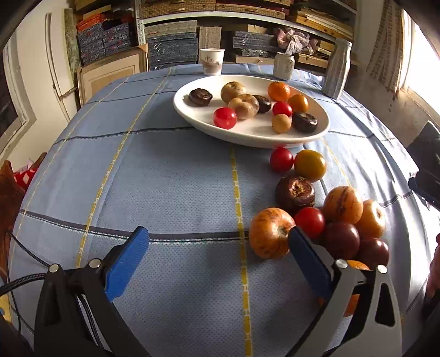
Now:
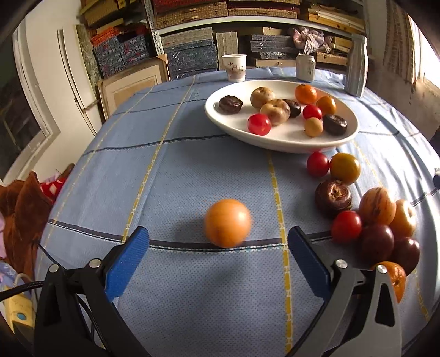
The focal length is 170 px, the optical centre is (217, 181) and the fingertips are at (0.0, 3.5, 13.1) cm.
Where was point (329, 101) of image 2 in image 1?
[301, 99]
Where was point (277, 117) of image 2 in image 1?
[245, 112]
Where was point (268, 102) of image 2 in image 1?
[237, 97]
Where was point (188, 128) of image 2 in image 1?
[156, 119]
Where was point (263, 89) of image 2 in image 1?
[234, 84]
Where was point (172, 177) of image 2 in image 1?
[135, 167]
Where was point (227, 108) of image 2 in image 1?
[196, 100]
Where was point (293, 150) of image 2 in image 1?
[257, 144]
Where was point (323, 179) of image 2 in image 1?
[286, 174]
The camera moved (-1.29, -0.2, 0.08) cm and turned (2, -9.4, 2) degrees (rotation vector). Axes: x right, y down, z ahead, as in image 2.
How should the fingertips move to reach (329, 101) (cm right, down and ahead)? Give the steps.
Same point in image 1: (301, 99)
Lens distortion: too large to triangulate
Estimated depth ≈ 21.5 cm
Right of the camera ≈ 18.7 cm
Down from the camera ≈ -13.3 cm
From the fingertips = (right, down, depth) - fingertips = (18.7, -13.3, 21.5) - (0.0, 3.5, 13.1) = (18.7, -16.8, 8.4) cm
Between the fingers? no
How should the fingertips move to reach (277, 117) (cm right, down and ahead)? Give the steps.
Same point in image 1: (245, 112)
Lens distortion: small
With the camera's turn undone = (245, 112) rotated by (-2, 9.4, -2) degrees = (272, 115)
Parallax in x = 272 - 277 = -5 px, too small to triangulate
Estimated depth ≈ 21.4 cm
Right of the camera ≈ 8.4 cm
Down from the camera ≈ -8.8 cm
From the fingertips = (right, down, depth) - fingertips = (8.4, -8.8, 21.4) - (0.0, 3.5, 13.1) = (8.4, -12.3, 8.3) cm
Between the fingers? no
